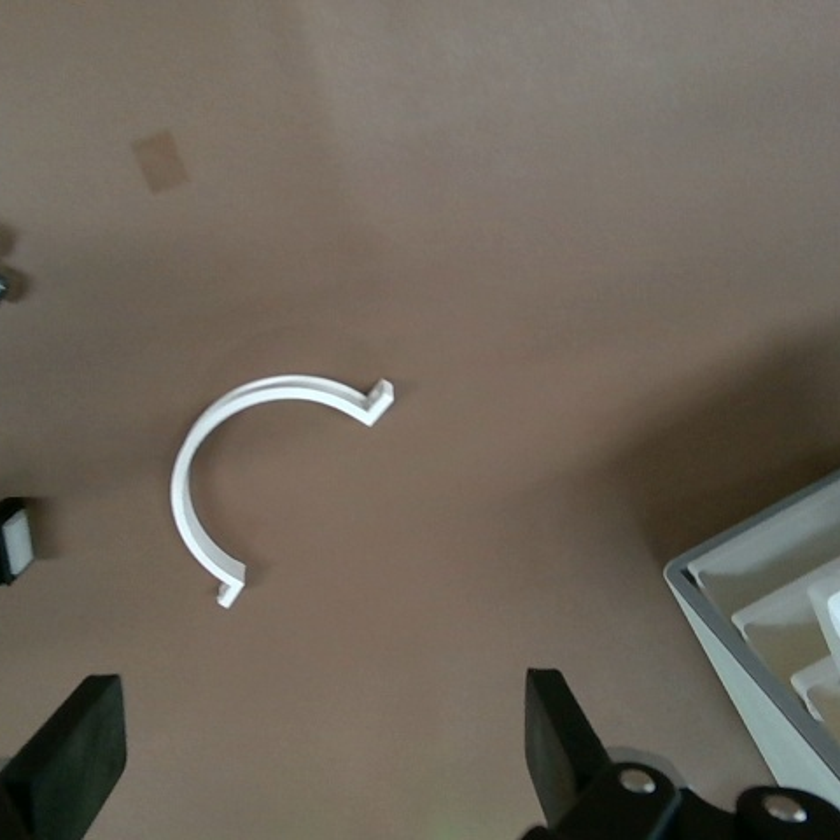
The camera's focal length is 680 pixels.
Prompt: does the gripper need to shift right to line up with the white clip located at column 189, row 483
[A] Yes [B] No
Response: [B]

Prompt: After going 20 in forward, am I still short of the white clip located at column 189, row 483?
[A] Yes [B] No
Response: [B]

